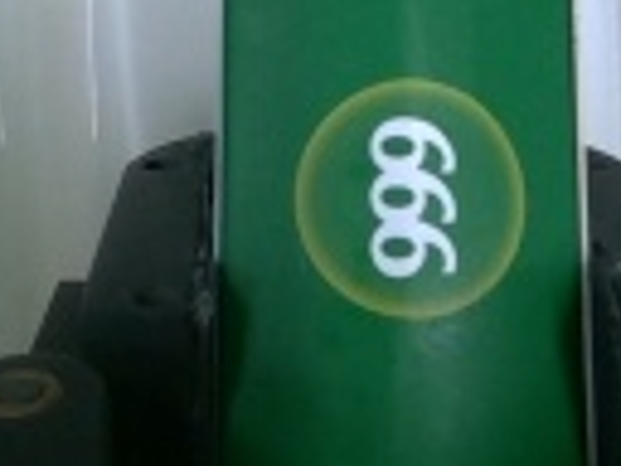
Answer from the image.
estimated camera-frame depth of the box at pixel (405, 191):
7.9 centimeters
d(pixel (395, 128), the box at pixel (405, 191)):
0.5 centimeters
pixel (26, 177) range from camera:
24.1 centimeters
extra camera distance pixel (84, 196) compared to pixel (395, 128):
16.3 centimeters
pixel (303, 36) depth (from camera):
8.1 centimeters
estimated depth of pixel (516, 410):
7.9 centimeters
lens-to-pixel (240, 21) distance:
8.2 centimeters
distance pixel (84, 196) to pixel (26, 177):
1.4 centimeters
